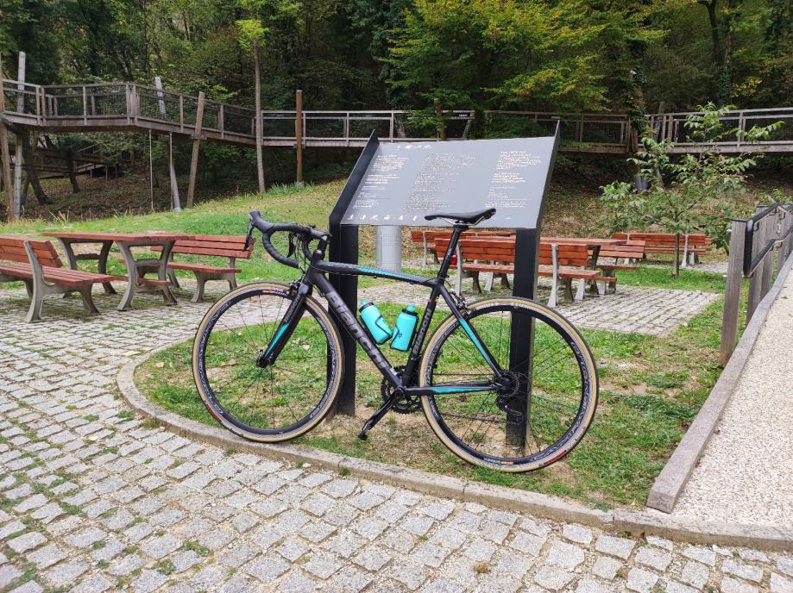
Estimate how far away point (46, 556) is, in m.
2.332
